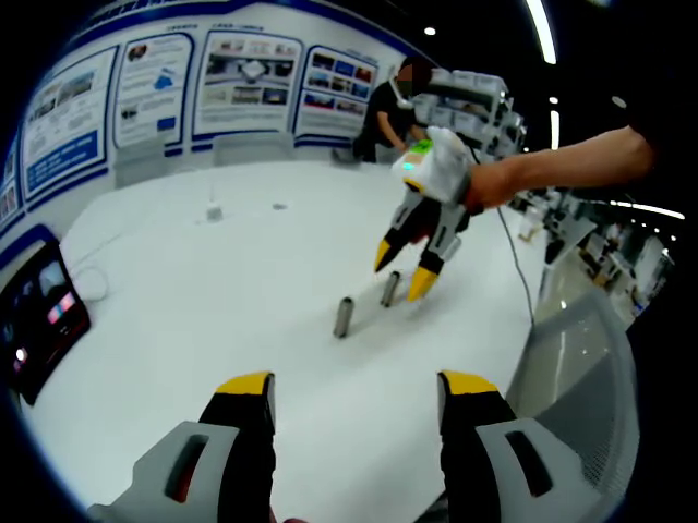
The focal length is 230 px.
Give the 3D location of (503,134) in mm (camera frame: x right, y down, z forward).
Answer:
(2129, -1870, 2358)

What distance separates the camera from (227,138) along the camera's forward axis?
2.688ft

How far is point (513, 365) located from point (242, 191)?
766 mm

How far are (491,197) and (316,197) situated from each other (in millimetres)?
507

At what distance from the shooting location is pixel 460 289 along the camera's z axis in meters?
0.400

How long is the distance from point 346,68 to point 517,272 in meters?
2.602

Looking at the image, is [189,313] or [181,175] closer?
[189,313]

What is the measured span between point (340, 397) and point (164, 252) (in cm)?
38.5

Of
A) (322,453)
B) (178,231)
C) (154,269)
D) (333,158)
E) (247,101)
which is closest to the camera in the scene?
(322,453)

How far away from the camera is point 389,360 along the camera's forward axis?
0.252m

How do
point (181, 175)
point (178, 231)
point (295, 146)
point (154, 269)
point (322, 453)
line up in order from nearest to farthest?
point (322, 453)
point (154, 269)
point (178, 231)
point (181, 175)
point (295, 146)

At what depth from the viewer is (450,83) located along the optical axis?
173.2 cm

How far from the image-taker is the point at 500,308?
0.370 meters

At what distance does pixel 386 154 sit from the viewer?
1540mm

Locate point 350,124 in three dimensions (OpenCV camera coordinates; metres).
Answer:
(-0.022, -1.674, 2.363)

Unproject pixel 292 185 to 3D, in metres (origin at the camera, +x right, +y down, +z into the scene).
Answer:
(-0.199, -0.271, 0.723)

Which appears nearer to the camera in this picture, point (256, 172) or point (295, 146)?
point (256, 172)

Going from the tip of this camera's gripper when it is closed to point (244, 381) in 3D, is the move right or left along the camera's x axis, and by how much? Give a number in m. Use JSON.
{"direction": "left", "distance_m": 0.050}

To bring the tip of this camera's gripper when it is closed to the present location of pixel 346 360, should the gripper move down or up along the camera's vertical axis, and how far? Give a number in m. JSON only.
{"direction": "down", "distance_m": 0.045}

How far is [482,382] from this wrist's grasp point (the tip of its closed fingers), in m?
0.064

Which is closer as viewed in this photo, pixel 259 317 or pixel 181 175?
pixel 259 317

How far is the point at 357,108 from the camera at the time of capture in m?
2.265

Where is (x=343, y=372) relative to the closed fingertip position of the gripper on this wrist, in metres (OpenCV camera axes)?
(-0.014, 0.054, 0.114)

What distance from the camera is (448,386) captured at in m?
0.088

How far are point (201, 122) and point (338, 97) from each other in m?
1.460

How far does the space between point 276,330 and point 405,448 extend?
19.2 centimetres

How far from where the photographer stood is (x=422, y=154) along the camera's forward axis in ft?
0.687
